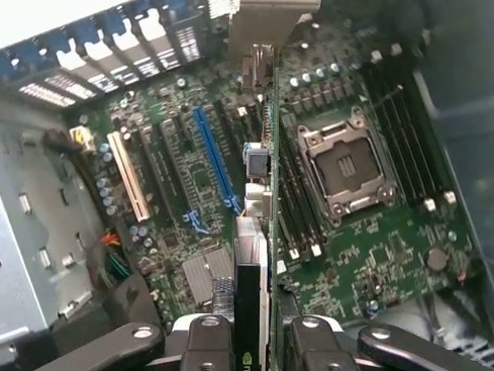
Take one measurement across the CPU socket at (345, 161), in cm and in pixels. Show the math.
True size: about 8.3 cm
Edge pixels: (334, 125), (359, 208)
Apparent size = sqrt((359 - 334)^2 + (208 - 125)^2) = 87 px
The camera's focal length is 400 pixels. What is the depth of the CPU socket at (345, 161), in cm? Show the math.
Depth = focal length * true size / apparent size = 400 * 8.3 / 87 = 38.2 cm
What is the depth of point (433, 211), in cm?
38.3
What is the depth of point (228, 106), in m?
0.38
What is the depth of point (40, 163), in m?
0.30
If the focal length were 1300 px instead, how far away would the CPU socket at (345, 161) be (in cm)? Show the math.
Depth = focal length * true size / apparent size = 1300 * 8.3 / 87 = 124.0 cm
